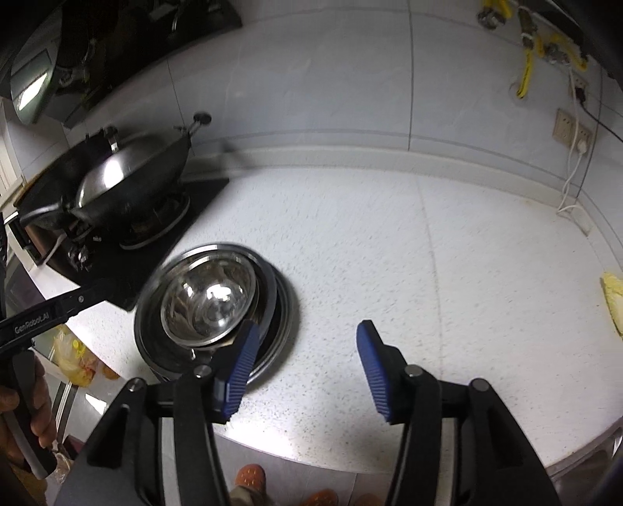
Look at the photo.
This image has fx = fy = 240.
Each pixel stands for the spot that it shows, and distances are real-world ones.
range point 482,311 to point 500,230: 20.5 cm
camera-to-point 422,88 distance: 35.7 cm
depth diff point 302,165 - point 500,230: 21.2 cm
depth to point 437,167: 46.5 cm
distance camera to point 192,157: 61.1 cm
